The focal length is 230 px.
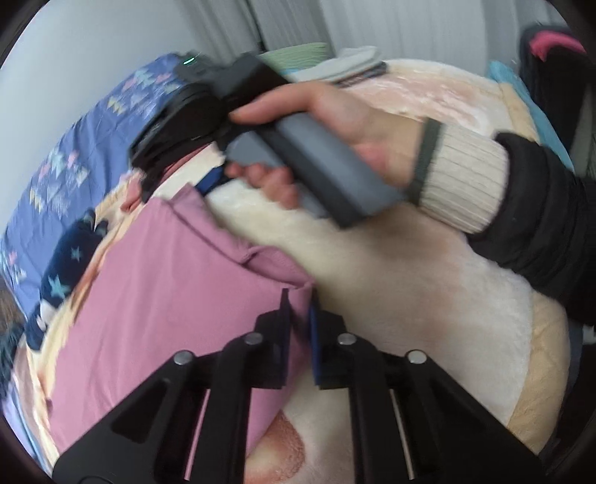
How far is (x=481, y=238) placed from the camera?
0.103 meters

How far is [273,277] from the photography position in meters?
0.140

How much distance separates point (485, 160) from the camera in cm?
8.7

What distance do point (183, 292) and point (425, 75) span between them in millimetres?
452

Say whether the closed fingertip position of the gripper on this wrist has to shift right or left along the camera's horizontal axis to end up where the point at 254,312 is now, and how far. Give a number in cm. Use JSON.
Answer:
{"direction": "left", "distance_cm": 2.5}

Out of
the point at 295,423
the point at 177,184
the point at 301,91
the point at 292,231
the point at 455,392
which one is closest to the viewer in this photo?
the point at 455,392

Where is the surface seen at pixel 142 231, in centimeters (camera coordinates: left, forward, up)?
(18.1, 22.2, 0.6)

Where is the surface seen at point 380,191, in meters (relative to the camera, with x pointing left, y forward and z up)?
(-0.042, 0.109, 0.023)

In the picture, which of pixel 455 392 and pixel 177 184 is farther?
pixel 177 184

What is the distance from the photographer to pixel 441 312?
0.104m

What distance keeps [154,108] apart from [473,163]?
118.8 centimetres

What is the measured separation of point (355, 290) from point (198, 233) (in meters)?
0.133

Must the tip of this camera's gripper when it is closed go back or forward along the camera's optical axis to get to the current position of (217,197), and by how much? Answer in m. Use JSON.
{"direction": "forward", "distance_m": 0.086}

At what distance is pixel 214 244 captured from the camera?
0.549 feet

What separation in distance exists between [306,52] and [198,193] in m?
0.828

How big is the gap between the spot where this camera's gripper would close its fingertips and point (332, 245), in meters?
0.041

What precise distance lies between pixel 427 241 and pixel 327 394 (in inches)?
4.29

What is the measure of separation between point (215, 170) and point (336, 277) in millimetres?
176

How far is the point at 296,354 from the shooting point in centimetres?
10.8

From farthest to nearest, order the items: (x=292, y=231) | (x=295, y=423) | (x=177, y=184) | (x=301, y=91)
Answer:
(x=177, y=184) > (x=292, y=231) > (x=301, y=91) > (x=295, y=423)

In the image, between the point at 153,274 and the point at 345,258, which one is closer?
the point at 345,258

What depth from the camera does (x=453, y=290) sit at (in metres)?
0.107

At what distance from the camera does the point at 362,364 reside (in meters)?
0.065

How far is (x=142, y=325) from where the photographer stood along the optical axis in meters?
0.148

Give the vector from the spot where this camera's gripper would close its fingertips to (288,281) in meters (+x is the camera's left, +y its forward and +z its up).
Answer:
(0.005, 0.005, 0.007)

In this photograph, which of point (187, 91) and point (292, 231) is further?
point (292, 231)

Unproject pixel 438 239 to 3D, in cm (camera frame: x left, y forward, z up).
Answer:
(-9.2, 12.8, -0.2)
